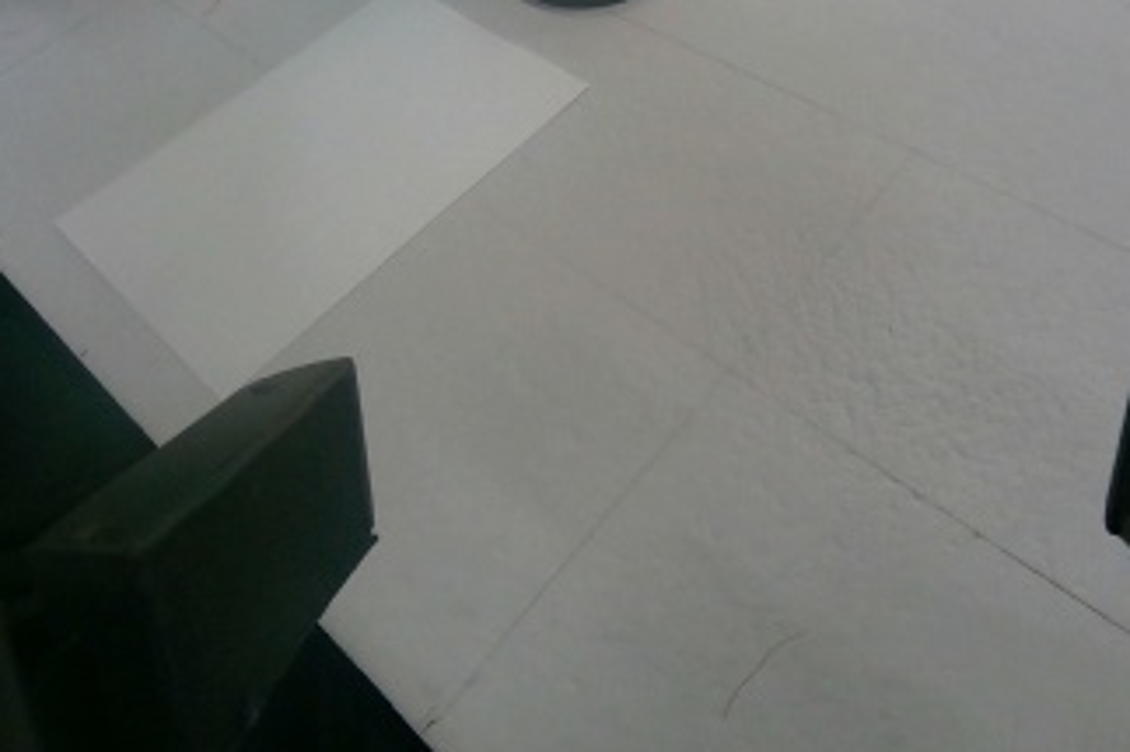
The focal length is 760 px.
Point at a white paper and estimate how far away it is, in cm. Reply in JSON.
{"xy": [239, 232], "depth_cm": 23.7}
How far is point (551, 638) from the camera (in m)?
0.17
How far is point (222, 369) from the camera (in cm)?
21.2
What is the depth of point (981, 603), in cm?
16.2
